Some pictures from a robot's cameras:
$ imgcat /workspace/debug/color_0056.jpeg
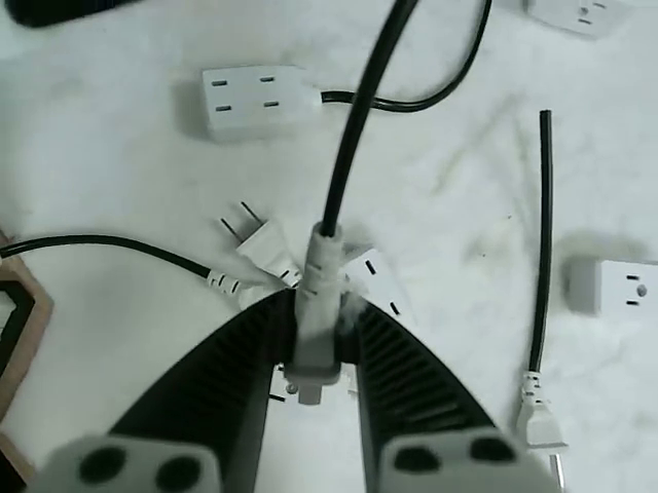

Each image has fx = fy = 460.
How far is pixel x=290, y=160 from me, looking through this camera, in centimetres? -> About 22.9 cm.
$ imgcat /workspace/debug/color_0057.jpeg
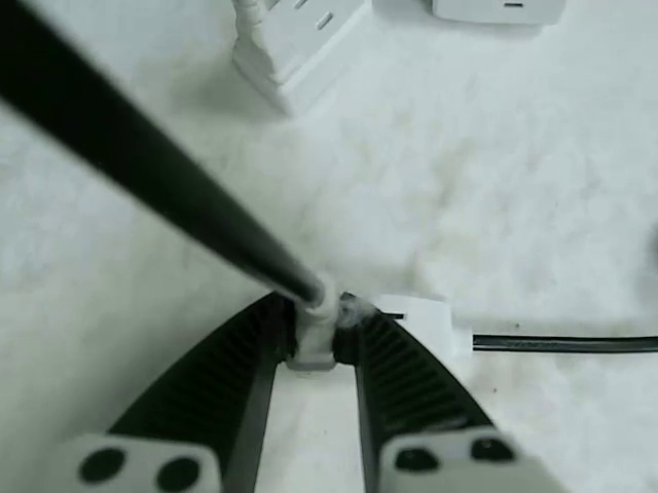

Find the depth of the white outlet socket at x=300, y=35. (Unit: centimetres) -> About 15.9 cm.
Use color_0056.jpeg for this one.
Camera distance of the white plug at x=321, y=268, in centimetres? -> About 11.9 cm.
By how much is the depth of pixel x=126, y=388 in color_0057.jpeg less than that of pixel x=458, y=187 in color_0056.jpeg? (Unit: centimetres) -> 7.5 cm.
